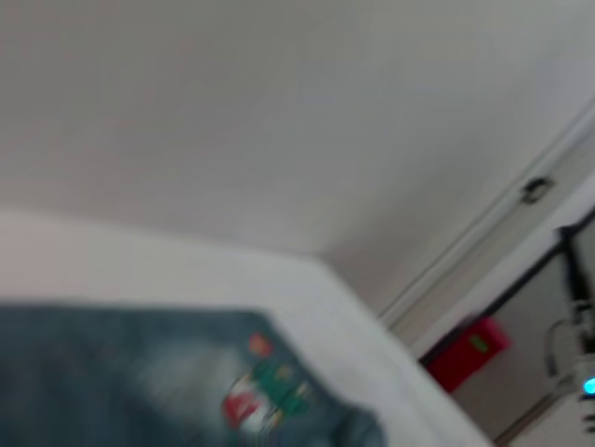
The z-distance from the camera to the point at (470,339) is 2192 mm.
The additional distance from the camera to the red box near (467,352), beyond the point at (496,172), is 981 mm.
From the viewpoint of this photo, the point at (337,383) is 752 mm away.
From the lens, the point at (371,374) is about 866 mm away.
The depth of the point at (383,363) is 942 mm.
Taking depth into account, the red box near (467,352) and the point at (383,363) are 1393 mm apart.
